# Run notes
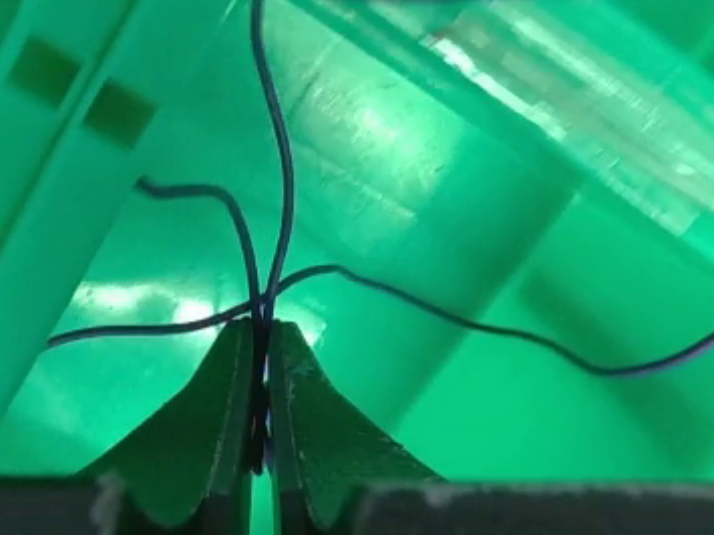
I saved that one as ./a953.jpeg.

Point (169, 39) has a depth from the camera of nine centimetres.
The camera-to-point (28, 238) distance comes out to nine centimetres.
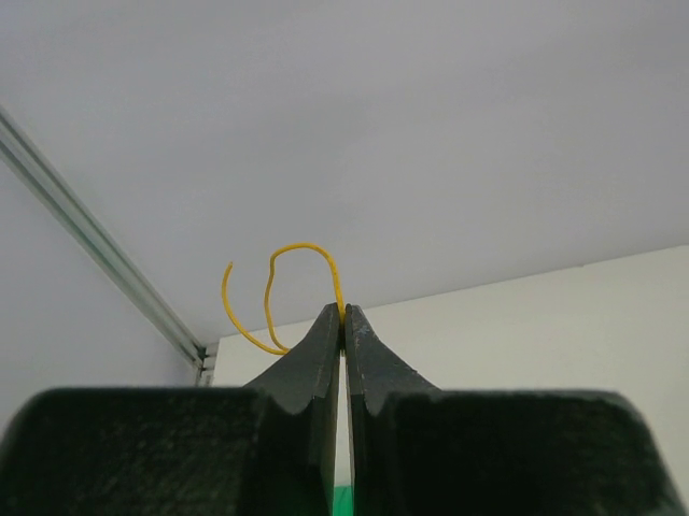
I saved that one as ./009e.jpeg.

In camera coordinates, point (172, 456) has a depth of three centimetres.
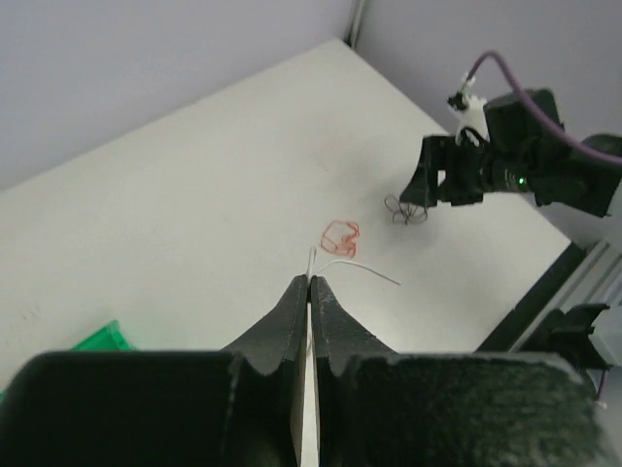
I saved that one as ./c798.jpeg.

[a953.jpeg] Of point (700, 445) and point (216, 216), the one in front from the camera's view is point (700, 445).
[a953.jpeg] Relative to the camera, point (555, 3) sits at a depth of nine centimetres.
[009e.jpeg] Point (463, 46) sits forty-eight centimetres from the camera.
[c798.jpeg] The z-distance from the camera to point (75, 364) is three centimetres.
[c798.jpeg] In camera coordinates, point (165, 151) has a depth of seventy-one centimetres.
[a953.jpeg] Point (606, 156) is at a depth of ten centimetres.
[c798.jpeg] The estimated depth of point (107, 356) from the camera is three centimetres.
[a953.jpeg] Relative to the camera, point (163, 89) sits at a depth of nine centimetres.
